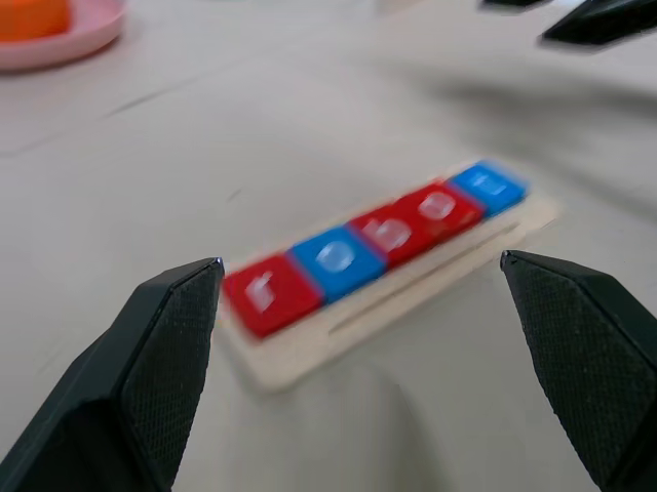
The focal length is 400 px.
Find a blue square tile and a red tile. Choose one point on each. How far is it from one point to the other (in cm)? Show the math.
Blue square tile: at (336, 256), depth ≈ 17.1 cm
Red tile: at (270, 294), depth ≈ 15.5 cm
Offset in the image plane ≈ 2.9 cm
Depth offset = 17.1 − 15.5 = 1.6 cm
Total distance = √(offset in the image plane² + depth offset²) = √(2.9² + 1.6²) = 3.3 cm
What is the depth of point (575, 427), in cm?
7.3
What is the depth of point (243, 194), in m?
0.22
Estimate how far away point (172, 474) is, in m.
0.07
